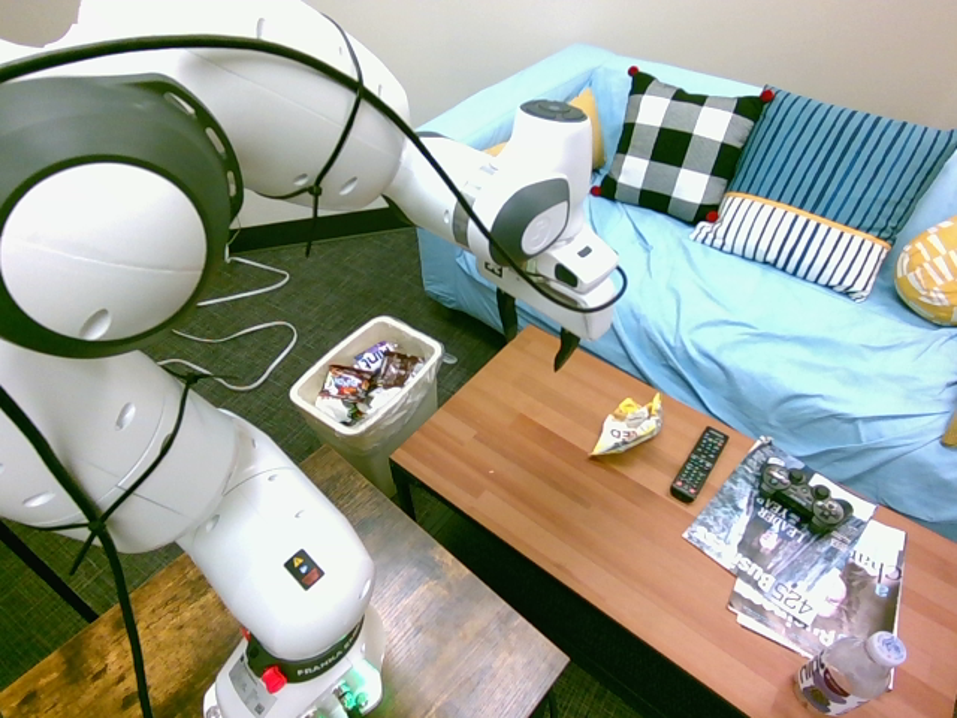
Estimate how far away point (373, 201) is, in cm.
39.3
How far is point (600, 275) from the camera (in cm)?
65.1
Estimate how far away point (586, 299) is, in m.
0.66
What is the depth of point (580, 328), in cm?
70.4
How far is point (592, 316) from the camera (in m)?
0.67
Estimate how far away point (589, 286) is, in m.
0.66
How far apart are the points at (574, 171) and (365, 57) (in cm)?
29.6
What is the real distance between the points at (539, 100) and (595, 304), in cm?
22.5
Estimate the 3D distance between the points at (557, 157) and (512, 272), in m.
0.20
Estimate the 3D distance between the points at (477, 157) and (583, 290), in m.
0.19
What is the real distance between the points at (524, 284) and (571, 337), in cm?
9.2
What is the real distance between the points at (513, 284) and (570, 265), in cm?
12.4
